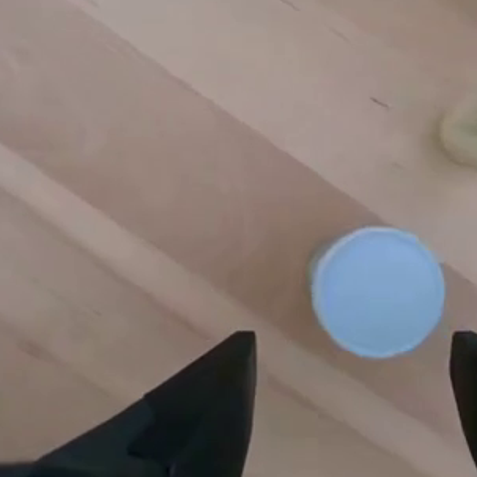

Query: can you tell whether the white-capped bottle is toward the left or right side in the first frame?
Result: Right
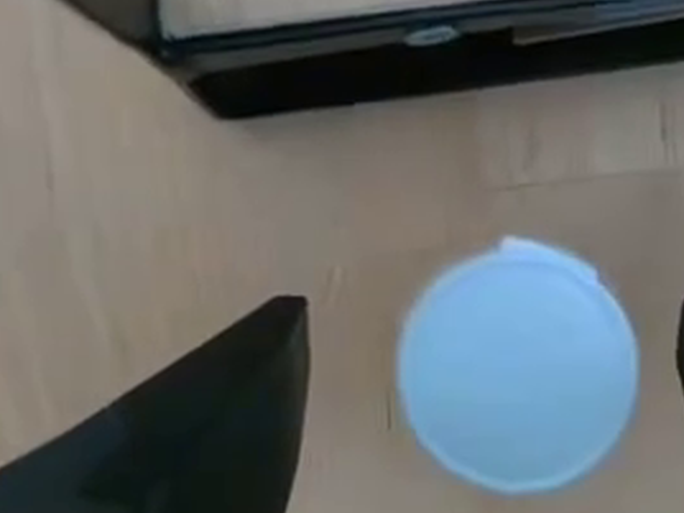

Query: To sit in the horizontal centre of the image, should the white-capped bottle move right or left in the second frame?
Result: Left
